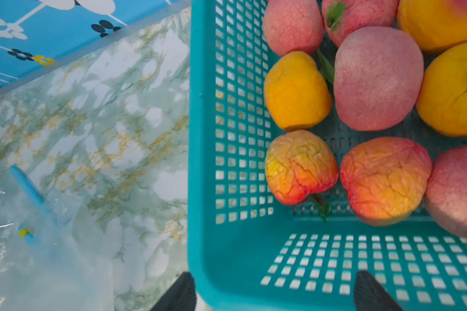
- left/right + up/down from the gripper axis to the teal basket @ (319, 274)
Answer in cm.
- 3.2 cm to the right, 4.8 cm down
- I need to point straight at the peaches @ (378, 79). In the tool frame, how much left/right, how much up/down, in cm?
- 7.9 cm to the right, 5.4 cm up
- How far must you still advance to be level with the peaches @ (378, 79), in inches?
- 4.6 in
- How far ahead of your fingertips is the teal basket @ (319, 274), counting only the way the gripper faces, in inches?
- 1.7 in
